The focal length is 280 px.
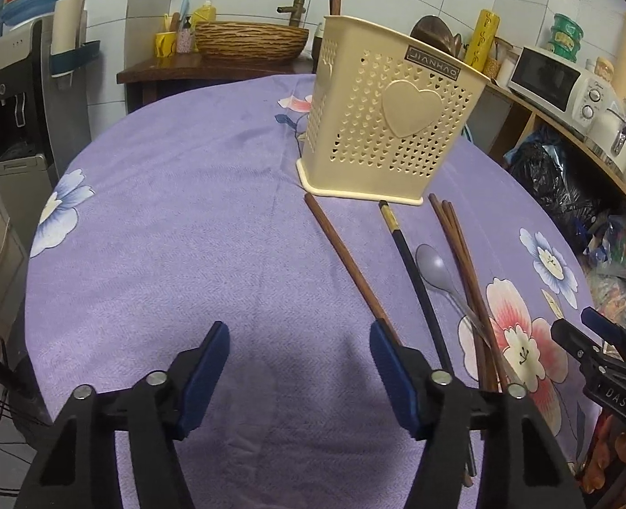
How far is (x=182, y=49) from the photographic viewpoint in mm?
745

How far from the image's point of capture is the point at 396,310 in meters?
0.175

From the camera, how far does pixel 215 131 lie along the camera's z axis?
11.26 inches

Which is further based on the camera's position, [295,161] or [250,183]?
[295,161]

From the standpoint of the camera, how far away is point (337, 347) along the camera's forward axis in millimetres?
149

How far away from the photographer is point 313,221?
21.5cm

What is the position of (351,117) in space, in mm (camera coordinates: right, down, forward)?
(30, -104, 189)

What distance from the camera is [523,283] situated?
0.236m

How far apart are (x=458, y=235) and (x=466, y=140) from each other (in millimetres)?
439

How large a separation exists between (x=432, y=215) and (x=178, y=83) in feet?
2.695

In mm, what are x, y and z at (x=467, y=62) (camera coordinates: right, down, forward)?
(709, -855, 860)

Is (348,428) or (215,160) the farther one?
(215,160)

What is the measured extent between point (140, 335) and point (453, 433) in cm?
14.5

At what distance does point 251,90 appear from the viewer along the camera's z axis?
1.403ft

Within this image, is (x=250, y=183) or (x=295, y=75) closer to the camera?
(x=250, y=183)

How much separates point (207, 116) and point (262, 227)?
0.229m

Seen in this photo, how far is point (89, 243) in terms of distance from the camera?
0.484ft

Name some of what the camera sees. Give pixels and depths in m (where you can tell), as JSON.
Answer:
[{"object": "cream perforated utensil holder", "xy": [389, 123], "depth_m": 0.197}, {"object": "black chopstick", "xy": [415, 279], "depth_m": 0.196}, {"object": "clear plastic spoon", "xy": [436, 266]}, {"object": "woven basin", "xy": [250, 40], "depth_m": 0.591}, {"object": "purple flowered tablecloth", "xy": [192, 239], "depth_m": 0.174}, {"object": "single brown chopstick", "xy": [348, 266], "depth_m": 0.189}]
